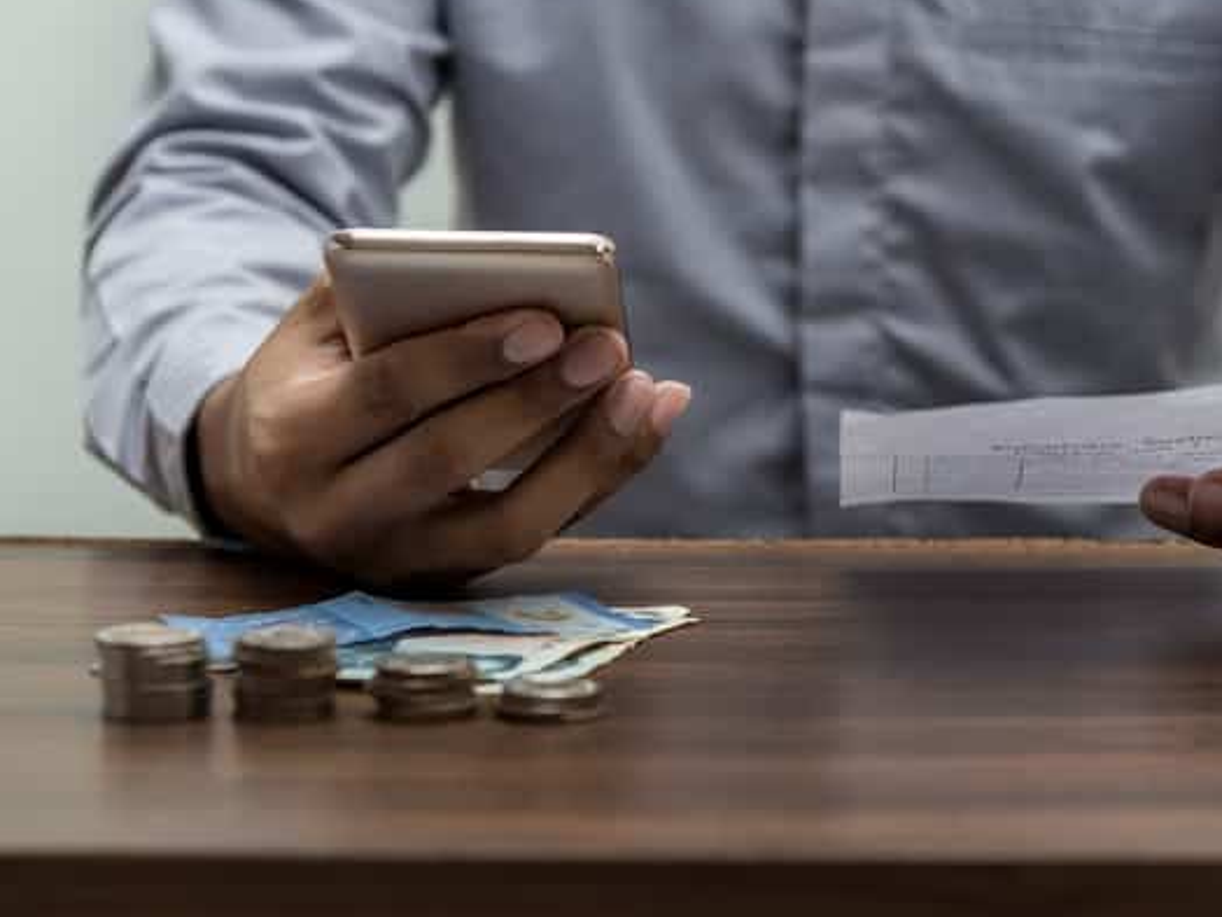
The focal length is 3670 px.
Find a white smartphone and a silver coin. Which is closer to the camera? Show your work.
White smartphone: pixel (469, 290), depth ~ 93.1 cm
Silver coin: pixel (145, 635), depth ~ 83.6 cm
Depths: 83.6 < 93.1
Closer to the camera: silver coin
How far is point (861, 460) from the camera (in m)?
1.003
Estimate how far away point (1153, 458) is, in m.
0.992
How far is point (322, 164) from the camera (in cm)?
134.7
